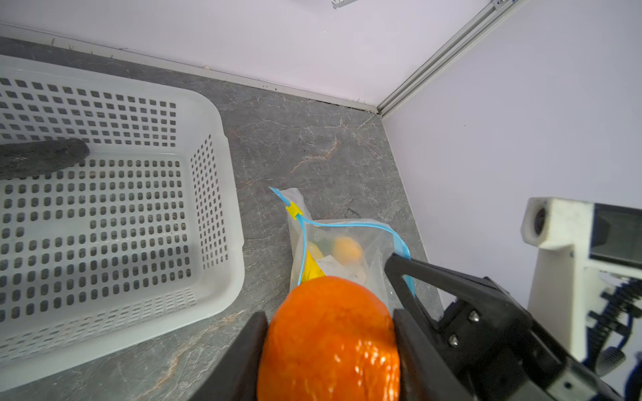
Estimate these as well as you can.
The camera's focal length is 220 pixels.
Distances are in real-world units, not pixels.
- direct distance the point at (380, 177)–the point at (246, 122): 37 cm
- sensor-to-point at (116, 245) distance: 29 cm
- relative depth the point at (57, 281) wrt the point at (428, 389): 19 cm
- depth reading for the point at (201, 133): 32 cm
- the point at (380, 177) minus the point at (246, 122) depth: 18 cm
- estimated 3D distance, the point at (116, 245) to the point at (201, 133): 17 cm
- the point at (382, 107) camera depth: 76 cm
